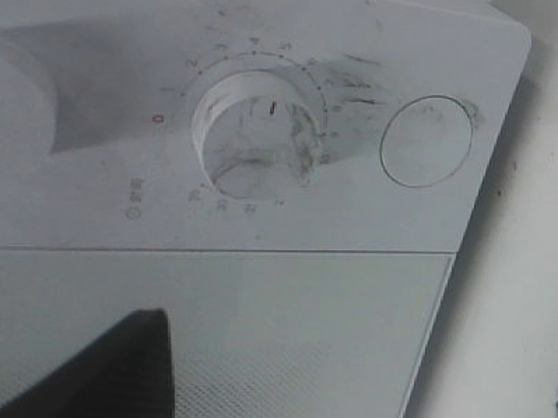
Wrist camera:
> How far ahead of the fingertips is the button, measured along the gripper's pointing direction, in cm?
13.2 centimeters
> Is the button right of the gripper or left of it?
right
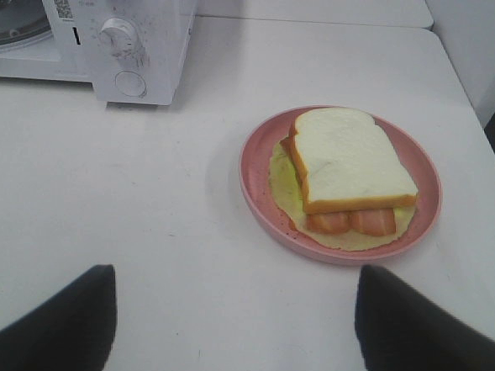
> How far ahead of the fingertips is the round pink plate at [255, 180], measured along the gripper's pointing direction, in cm?
32.9 centimeters
> Is the round pink plate at [255, 180] right of the gripper or left of it?
right
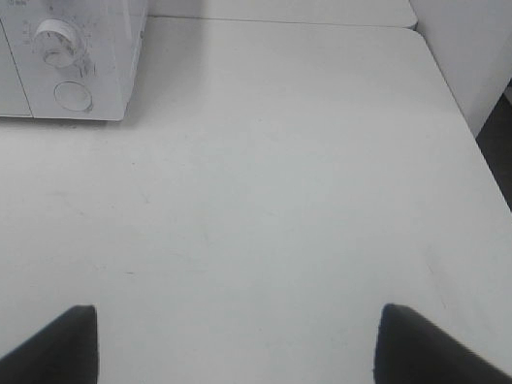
> How far ahead of the fingertips is the microwave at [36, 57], measured along the gripper's pointing direction, in cm?
37.3 centimeters
> Is the microwave right of the gripper or left of it?
left
